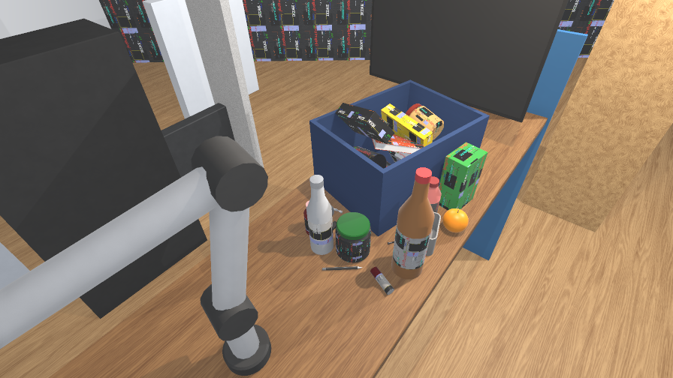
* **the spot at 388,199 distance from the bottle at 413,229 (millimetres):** 162
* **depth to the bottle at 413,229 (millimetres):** 720
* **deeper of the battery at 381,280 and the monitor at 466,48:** monitor
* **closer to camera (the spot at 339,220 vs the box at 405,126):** spot at 339,220
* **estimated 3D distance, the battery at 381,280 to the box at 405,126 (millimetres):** 439
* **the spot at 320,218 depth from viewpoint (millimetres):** 809
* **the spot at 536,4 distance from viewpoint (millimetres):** 896
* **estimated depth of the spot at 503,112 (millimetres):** 1100
